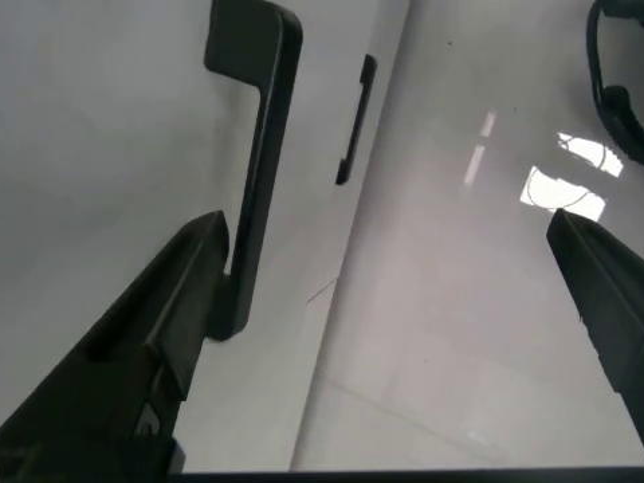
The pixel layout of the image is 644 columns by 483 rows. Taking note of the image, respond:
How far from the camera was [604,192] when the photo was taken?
0.427 meters

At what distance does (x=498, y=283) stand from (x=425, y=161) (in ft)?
0.545

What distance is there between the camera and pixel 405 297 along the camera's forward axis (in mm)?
548

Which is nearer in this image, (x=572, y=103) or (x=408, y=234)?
(x=572, y=103)

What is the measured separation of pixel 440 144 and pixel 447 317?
0.210 metres

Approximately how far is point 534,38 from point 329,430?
1.908ft

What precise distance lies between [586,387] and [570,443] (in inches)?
3.14

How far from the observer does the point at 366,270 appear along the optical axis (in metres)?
0.565

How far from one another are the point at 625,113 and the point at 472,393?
0.366 meters

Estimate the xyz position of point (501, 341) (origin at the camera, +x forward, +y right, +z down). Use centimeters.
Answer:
(50.7, 21.6, 12.1)

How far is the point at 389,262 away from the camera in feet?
1.798

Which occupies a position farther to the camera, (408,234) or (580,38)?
(408,234)

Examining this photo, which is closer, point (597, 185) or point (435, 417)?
point (597, 185)

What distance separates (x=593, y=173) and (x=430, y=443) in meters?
0.404

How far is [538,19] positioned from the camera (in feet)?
1.373

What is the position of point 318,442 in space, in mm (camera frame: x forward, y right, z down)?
(673, -5, 312)

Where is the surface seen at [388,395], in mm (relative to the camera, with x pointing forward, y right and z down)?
(592, 91, 212)

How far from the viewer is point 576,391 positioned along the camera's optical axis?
0.481m

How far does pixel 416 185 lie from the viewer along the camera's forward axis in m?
0.510

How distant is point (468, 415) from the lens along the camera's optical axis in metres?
0.546

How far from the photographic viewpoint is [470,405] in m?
0.543
